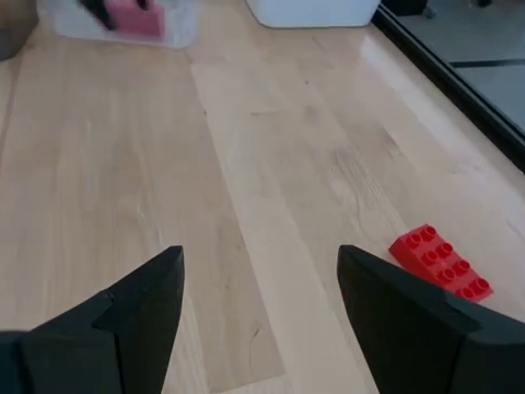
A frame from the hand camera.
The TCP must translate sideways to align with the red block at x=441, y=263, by 139 mm to the right.
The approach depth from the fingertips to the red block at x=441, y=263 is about 119 mm.
